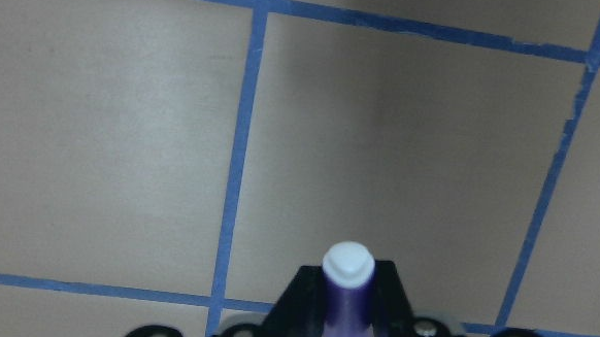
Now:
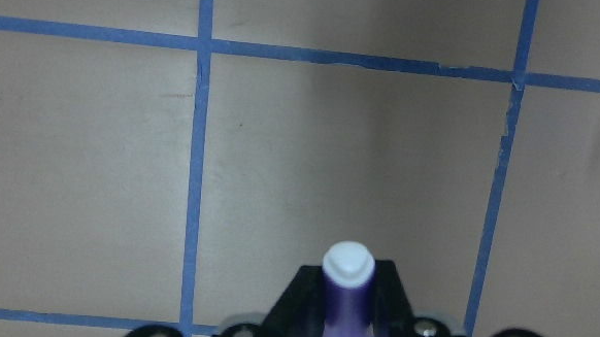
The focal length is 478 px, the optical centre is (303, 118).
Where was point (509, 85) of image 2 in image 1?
[582, 66]
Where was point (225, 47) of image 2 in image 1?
[284, 7]
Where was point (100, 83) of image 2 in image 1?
[142, 39]
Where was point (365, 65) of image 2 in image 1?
[434, 36]
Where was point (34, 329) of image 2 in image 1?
[55, 298]
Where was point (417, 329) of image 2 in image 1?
on the gripper
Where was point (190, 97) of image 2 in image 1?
[240, 60]
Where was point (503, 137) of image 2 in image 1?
[568, 121]
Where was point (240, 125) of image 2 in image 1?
[293, 93]
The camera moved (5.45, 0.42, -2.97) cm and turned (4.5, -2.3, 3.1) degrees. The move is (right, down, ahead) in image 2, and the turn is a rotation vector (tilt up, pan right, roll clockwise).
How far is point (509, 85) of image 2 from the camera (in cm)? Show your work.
In image 1: (582, 66)
Lens distortion: small
Without the rotation = (582, 66) rotated by (-4.5, 2.3, -3.1) degrees = (604, 87)
Shift in x = 604 − 509 = 95 px
Pixels from centre = 604 − 303 = 301 px
Depth = (focal length × move right − pixels from centre × move ahead) ÷ shift = (478 × 5.45 − 301 × (-2.97)) ÷ 95 = (2605.1 − (-893.97)) ÷ 95 = 3499.07 ÷ 95 = 36.8 cm
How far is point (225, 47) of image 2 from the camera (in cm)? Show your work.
In image 1: (284, 7)
Lens distortion: small
Without the rotation = (284, 7) rotated by (-4.5, 2.3, -3.1) degrees = (298, 47)
Shift in x = 298 − 225 = 73 px
Pixels from centre = 298 − 303 = -5 px
Depth = (focal length × move right − pixels from centre × move ahead) ÷ shift = (478 × 5.45 − (-5) × (-2.97)) ÷ 73 = (2605.1 − 14.85) ÷ 73 = 2590.25 ÷ 73 = 35.5 cm
